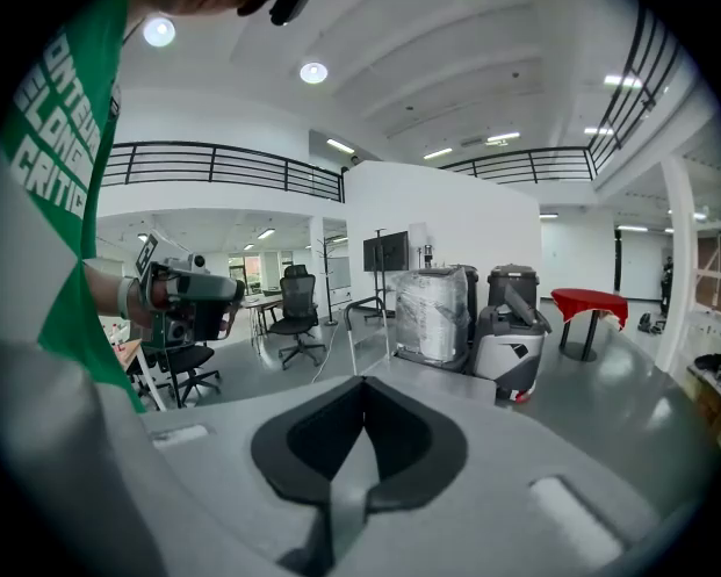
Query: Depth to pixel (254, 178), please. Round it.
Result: 287 cm.
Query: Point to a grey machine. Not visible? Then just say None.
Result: (514, 338)
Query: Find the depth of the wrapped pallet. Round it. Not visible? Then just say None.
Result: 149 cm.
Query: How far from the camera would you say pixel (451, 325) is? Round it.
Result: 143 cm.
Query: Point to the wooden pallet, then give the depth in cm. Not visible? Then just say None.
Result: None
